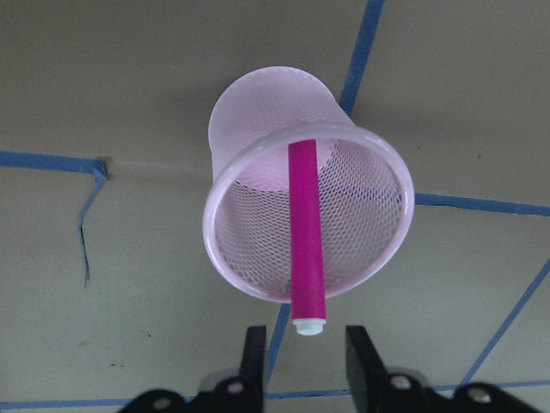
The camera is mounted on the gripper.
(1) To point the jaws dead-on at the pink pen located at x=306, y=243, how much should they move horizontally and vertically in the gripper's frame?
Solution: 0.1 in right; 1.5 in up
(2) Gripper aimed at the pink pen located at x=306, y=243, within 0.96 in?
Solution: no
